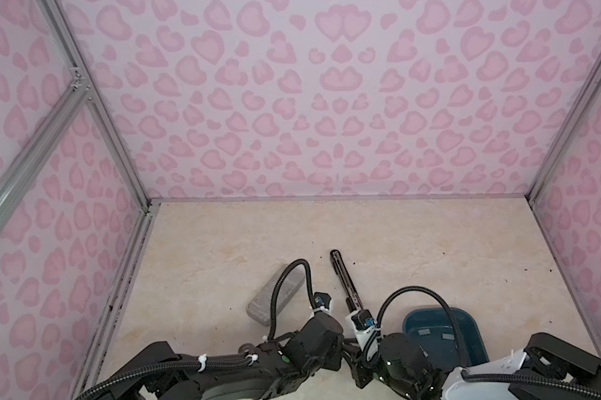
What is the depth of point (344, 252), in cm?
111.9
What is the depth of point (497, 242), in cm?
113.3
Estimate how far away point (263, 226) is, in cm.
117.4
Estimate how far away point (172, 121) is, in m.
1.067
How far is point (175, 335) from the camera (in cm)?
95.8
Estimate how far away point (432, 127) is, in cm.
109.2
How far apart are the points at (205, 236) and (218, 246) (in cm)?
5.2
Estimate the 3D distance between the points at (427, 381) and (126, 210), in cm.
95.4
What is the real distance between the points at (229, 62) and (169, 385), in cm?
74.5
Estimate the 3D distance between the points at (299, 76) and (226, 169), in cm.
35.7
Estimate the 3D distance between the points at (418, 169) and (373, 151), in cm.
15.3
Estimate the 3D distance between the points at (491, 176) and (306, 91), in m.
0.619
